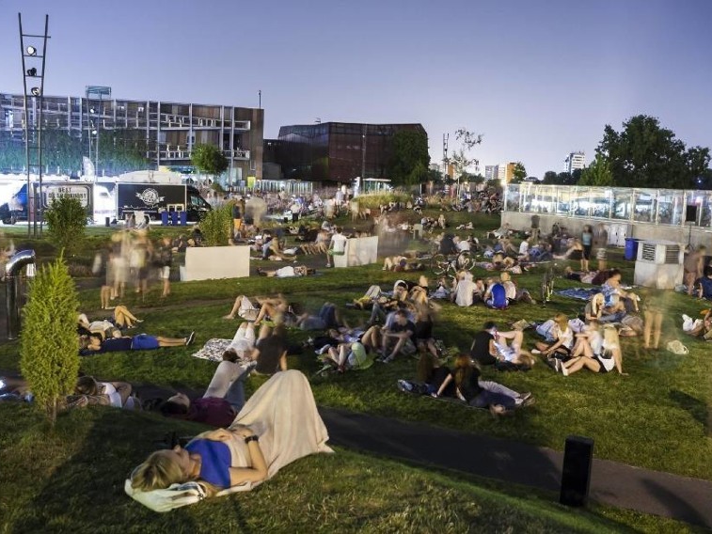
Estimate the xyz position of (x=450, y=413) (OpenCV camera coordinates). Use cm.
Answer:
(129, 201, 1036)

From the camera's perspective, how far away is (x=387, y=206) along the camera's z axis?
47.4 m

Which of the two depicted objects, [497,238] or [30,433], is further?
[497,238]

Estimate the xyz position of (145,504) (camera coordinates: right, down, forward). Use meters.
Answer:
(-1.64, 1.85, 5.90)

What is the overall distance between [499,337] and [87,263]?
16.1 meters

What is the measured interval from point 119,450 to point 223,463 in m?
1.39

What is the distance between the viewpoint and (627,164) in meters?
59.4

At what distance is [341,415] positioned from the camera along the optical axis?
10.4 meters

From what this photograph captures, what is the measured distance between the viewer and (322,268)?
25.2 m

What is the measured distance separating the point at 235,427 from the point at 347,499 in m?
1.15

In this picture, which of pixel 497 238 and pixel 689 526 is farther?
pixel 497 238

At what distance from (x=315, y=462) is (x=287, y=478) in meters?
0.49

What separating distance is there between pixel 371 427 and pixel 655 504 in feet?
11.9

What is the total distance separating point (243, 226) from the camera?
3335 cm

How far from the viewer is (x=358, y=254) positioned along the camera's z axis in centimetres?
2580

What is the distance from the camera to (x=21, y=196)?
37918 mm

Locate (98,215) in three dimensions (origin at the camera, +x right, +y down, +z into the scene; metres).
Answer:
(-13.30, -2.65, 39.14)

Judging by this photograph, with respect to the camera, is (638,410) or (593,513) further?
(638,410)

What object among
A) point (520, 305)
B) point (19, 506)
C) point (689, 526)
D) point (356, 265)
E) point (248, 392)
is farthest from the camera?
point (356, 265)

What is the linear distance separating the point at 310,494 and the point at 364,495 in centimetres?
45

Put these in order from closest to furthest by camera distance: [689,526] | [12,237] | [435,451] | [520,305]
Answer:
[689,526] → [435,451] → [520,305] → [12,237]

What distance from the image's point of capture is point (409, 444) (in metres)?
9.32

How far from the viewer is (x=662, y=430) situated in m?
9.88
